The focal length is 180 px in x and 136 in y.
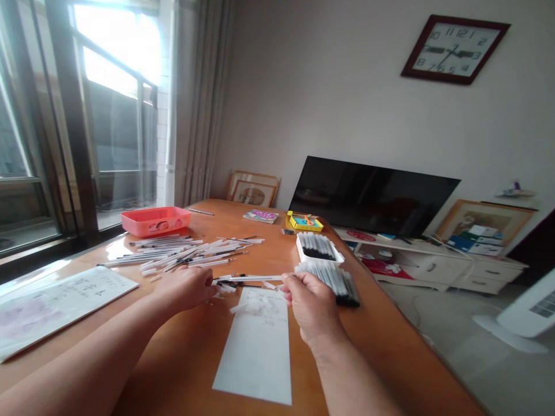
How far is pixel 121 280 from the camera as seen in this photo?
1.172ft

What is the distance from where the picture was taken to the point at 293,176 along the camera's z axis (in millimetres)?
1697

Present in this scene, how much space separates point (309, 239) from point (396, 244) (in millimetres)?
1519

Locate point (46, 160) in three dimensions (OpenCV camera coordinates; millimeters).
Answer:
(-929, -252, 660)

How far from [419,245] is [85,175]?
2511mm

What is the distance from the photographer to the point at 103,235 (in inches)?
34.83

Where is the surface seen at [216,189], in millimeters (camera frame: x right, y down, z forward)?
(-591, -236, 1704)

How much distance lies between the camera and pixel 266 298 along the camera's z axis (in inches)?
15.44

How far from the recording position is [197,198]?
136.6 centimetres

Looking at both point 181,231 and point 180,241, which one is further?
point 181,231

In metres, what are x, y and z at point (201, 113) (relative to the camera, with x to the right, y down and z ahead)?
(-0.455, -0.736, 1.077)

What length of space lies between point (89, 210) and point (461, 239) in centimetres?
327.1

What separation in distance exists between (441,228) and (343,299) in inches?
94.56

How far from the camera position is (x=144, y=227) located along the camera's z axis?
53.8 centimetres

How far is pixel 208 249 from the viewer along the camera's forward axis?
545mm

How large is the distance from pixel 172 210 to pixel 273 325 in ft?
2.108

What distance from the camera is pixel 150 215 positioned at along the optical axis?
666 mm

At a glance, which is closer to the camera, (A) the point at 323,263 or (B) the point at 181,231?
(A) the point at 323,263

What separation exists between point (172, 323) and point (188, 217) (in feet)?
1.523

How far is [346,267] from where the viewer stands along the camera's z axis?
617mm
